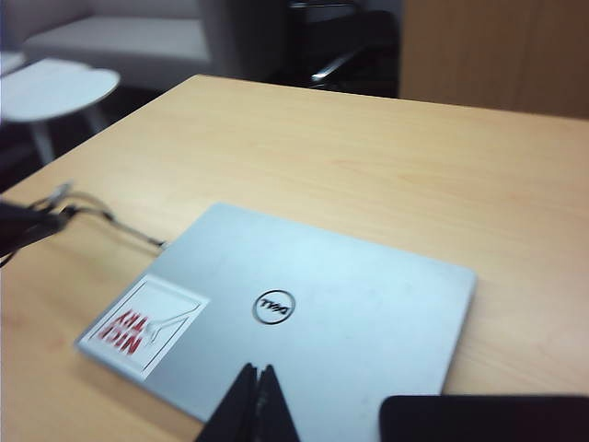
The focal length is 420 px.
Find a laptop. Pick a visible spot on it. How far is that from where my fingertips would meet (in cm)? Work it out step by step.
Where the fingertips would meet: pixel (260, 382), depth ≈ 9.6 cm
Laptop: pixel (354, 319), depth ≈ 37.8 cm
Ahead = object depth − fingertip depth = 37.8 − 9.6 = 28.2 cm
Right of the fingertips ≈ 5.9 cm
Down from the fingertips ≈ 5.3 cm
Total distance = √(ahead² + right² + down²) = √(28.2² + 5.9² + 5.3²) = 29.3 cm
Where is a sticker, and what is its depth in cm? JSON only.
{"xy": [135, 333], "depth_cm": 39.9}
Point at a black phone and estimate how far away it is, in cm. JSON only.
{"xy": [409, 418], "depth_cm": 29.7}
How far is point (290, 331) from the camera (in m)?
0.378
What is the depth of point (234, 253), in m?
0.463
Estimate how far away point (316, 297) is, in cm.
40.3
